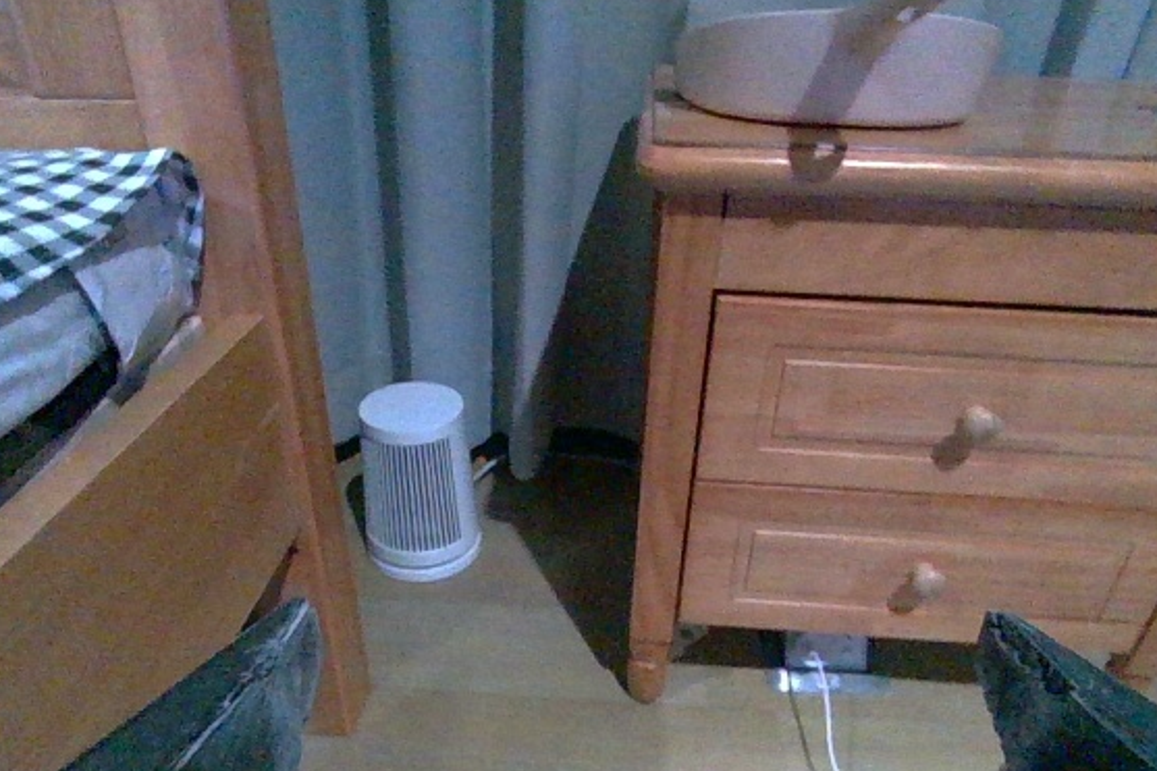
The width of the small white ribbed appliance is 11.6 cm.
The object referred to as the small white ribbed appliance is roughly 22.0 cm long.
